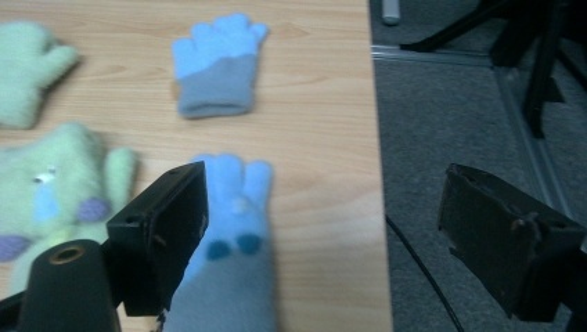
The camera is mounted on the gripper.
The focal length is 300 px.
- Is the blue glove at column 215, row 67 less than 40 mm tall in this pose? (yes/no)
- yes
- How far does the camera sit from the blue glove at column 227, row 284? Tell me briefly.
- That's 160 mm.
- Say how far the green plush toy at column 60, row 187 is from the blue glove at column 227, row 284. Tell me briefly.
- I'd say 121 mm.
